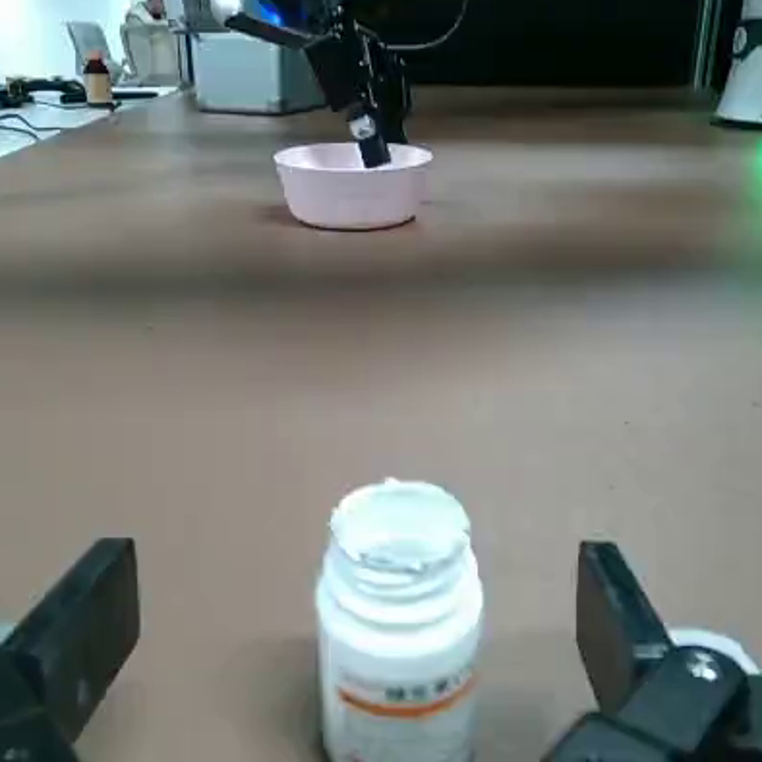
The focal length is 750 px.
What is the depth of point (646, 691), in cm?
9.1
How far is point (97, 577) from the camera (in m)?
0.124
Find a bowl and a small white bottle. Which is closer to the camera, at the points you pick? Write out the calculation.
Bowl: pixel (354, 184), depth ≈ 52.4 cm
Small white bottle: pixel (395, 619), depth ≈ 13.9 cm
Comparison: 13.9 < 52.4
Closer to the camera: small white bottle
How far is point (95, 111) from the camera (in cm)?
125.0
